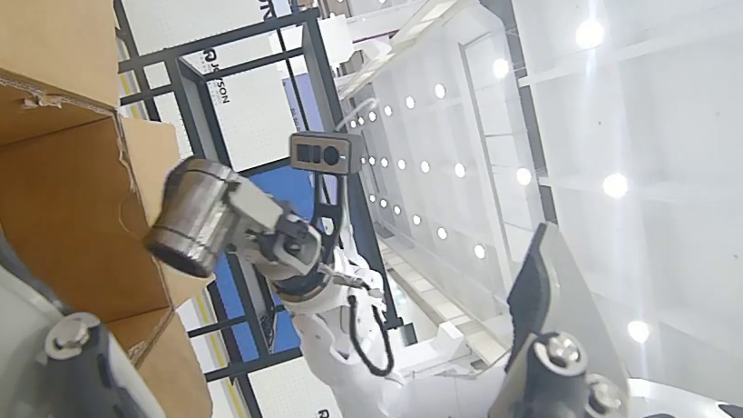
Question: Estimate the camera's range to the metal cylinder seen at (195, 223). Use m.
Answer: 0.292 m

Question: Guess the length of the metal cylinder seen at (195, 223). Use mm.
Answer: 77 mm

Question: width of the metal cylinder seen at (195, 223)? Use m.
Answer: 0.051 m

